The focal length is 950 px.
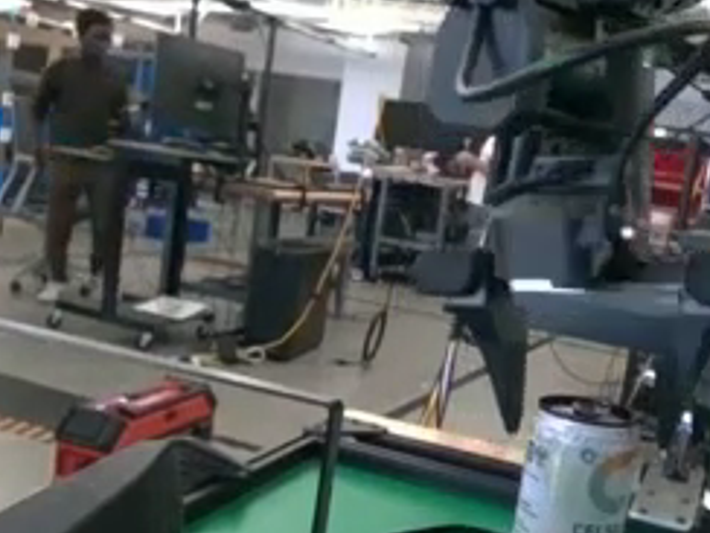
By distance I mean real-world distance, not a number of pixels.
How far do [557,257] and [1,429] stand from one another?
317.1cm

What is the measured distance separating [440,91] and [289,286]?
14.094 feet

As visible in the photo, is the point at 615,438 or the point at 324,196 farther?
the point at 324,196

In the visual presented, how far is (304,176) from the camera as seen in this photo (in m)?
5.271

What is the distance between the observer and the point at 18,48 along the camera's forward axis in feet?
17.856

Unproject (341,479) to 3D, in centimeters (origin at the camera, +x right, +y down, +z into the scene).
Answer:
(-1.0, 18.0, 79.2)

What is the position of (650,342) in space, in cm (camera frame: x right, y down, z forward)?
(15.1, 3.9, 47.0)

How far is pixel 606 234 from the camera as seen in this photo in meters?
0.436

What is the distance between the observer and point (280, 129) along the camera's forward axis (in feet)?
17.839

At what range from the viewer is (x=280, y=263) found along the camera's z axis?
469.8 cm

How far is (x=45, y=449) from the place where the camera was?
3.147 m

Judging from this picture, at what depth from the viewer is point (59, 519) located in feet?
0.275

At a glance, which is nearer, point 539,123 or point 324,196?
point 539,123

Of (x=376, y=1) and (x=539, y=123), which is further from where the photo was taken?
(x=376, y=1)

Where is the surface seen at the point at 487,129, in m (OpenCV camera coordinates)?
(0.063, -0.064, 0.446)

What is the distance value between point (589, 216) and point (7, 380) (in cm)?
373.2

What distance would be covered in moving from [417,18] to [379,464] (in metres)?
4.733

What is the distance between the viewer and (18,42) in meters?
5.418

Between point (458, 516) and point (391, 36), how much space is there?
15.772 ft

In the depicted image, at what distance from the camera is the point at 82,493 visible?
90mm

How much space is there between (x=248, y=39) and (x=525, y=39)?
522.8 centimetres
